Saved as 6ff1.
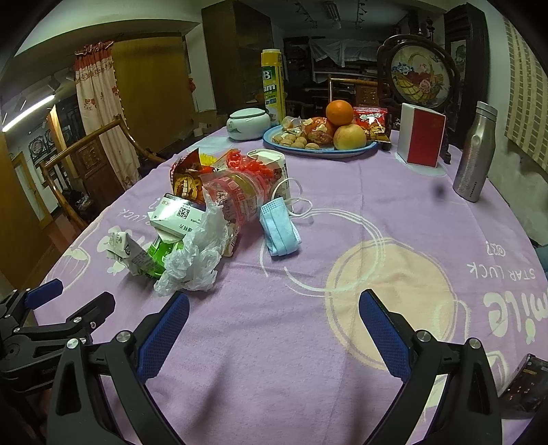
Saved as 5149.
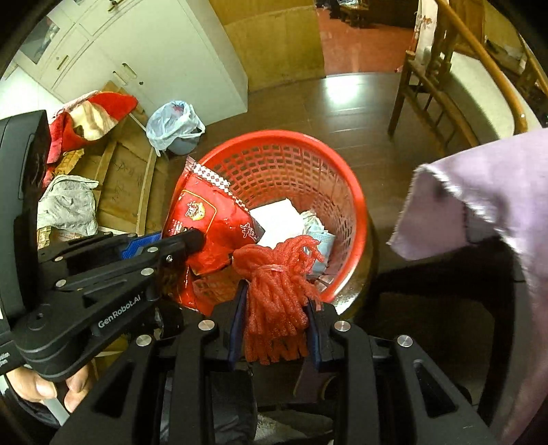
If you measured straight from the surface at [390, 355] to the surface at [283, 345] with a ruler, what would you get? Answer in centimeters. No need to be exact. 5 cm
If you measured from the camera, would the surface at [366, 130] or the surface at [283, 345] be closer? the surface at [283, 345]
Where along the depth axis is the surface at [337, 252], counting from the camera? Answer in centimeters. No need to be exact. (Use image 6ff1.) 24 cm
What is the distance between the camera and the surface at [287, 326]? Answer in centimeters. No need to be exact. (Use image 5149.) 9 cm
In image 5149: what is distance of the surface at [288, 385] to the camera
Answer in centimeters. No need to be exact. 59 cm
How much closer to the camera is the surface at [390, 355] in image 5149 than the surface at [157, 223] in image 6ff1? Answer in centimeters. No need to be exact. 16 cm
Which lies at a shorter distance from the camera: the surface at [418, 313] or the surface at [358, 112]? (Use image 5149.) the surface at [418, 313]
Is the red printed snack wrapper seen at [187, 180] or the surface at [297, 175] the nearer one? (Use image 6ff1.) the red printed snack wrapper seen at [187, 180]
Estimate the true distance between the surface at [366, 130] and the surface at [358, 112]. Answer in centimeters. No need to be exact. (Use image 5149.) 14 cm
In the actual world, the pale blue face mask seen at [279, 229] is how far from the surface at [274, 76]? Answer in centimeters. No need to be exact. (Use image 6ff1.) 55 cm
